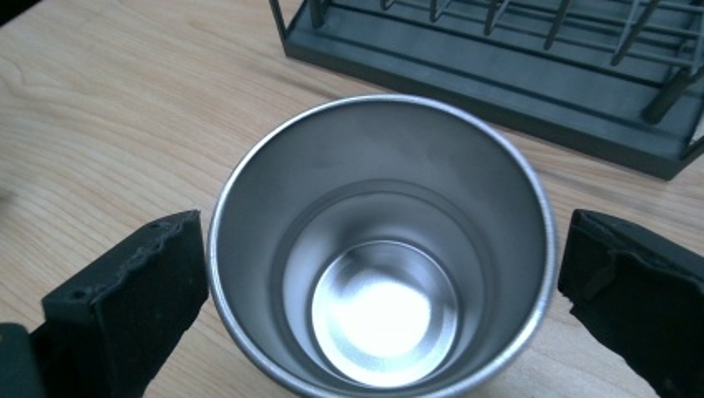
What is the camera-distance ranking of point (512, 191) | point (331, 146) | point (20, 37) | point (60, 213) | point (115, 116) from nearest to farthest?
point (512, 191) < point (331, 146) < point (60, 213) < point (115, 116) < point (20, 37)

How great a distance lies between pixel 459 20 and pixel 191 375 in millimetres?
224

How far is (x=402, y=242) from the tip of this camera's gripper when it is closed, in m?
0.024

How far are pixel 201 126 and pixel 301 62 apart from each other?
0.078 metres

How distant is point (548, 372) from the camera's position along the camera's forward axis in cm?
13.6

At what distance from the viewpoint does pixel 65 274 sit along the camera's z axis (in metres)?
0.181

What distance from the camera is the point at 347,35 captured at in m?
0.221

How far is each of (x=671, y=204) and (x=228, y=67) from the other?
0.265 meters

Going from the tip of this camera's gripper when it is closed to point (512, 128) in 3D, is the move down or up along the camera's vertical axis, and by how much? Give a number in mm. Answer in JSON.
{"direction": "up", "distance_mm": 47}

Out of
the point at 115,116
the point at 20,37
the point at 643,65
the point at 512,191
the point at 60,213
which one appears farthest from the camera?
the point at 20,37

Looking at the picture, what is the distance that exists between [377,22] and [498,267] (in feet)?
0.575

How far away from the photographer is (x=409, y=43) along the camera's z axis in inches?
8.21

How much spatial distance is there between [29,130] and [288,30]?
187 millimetres

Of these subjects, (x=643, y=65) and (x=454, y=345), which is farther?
(x=643, y=65)

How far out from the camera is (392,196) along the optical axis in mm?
124

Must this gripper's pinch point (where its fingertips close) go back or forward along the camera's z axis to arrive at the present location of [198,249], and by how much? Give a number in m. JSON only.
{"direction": "back", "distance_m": 0.029}

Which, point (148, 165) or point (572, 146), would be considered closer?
point (572, 146)

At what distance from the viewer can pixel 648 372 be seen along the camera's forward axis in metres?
0.067

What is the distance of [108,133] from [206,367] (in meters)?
0.168

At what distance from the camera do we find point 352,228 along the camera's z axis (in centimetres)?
13.1

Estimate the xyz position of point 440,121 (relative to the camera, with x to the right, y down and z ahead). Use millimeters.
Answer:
(25, -22, 100)

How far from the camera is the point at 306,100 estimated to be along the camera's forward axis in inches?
8.79

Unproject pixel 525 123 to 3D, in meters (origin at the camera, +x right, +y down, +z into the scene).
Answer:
(0.091, -0.040, 0.186)

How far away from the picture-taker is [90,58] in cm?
27.5

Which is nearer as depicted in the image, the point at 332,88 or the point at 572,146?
the point at 572,146

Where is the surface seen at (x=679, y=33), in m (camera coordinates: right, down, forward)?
(0.146, -0.074, 0.160)

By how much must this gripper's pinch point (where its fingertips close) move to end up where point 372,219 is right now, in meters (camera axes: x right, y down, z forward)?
(-0.001, -0.001, 0.018)
